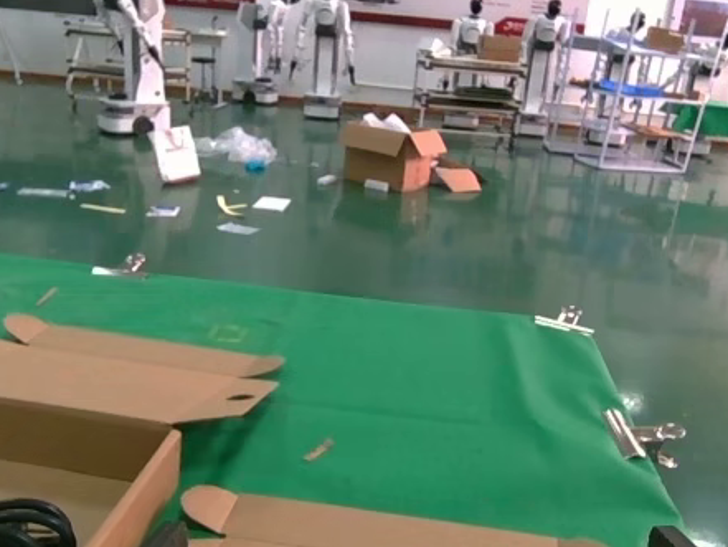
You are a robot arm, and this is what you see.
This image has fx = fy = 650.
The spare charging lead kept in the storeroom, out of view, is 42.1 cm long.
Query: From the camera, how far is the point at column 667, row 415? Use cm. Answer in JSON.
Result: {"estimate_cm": 208}
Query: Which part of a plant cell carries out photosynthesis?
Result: The chloroplast
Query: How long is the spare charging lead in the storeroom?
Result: 42.1 cm
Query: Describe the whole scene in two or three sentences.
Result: A table covered with a green cloth stands in a large room with a shiny green floor, and an open cardboard box sits on it at the left. Plastic, paper and another open cardboard box lie on the floor beyond. Several white and black robots and some racks stand along the back wall.
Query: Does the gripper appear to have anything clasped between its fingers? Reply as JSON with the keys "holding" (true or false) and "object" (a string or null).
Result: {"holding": false, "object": null}
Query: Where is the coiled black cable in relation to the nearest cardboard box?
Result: The coiled black cable is in the nearest cardboard box, at the lower left.
